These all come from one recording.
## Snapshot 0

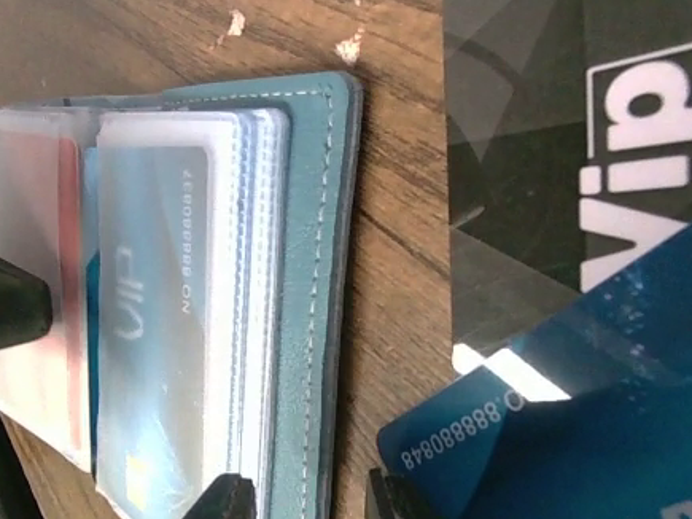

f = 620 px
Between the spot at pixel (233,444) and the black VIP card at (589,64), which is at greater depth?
I'd go with the spot at pixel (233,444).
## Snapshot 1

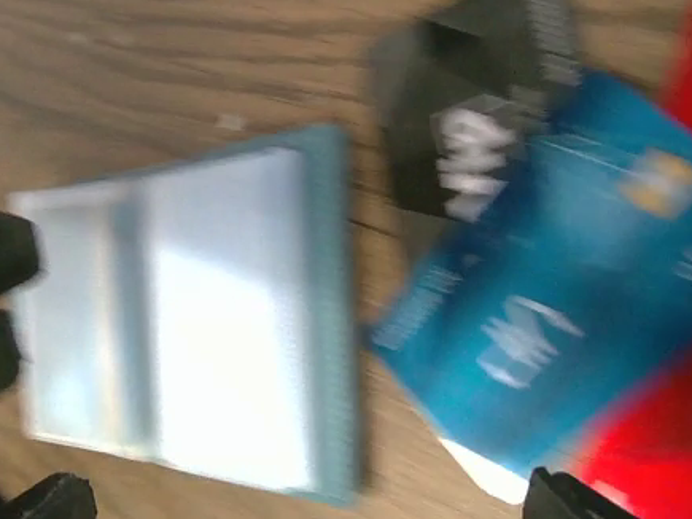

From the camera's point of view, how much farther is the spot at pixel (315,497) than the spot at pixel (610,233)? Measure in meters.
About 0.037 m.
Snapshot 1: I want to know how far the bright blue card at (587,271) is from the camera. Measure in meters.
Depth: 0.137 m.
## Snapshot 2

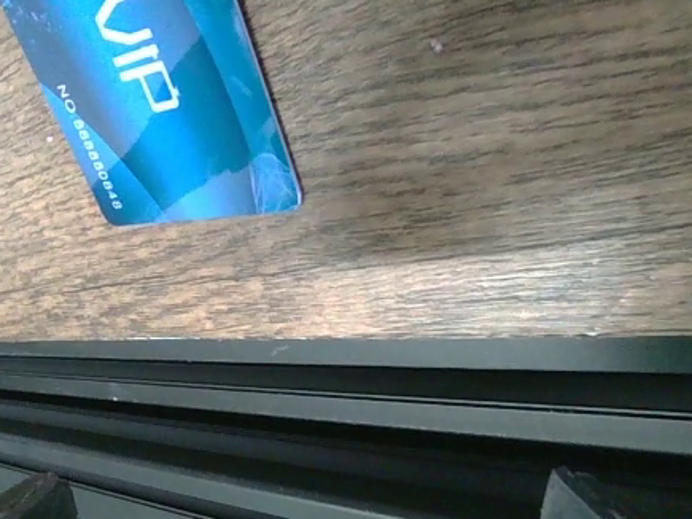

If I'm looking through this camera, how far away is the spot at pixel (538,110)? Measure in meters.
I'd say 0.082 m.
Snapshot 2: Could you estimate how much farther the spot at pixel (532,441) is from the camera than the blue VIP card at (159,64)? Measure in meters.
Close to 0.023 m.
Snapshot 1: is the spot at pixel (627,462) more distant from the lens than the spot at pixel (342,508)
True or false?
false
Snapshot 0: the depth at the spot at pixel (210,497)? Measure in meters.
The depth is 0.080 m.
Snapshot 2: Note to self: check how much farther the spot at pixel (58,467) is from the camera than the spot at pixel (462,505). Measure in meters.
Looks like 0.091 m.
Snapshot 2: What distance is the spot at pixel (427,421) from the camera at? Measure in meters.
0.138 m, roughly.
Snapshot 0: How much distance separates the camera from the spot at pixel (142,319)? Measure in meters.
Estimated at 0.129 m.
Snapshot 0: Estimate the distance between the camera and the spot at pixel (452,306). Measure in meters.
Looks like 0.088 m.
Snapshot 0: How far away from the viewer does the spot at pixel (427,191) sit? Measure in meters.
0.091 m or so.
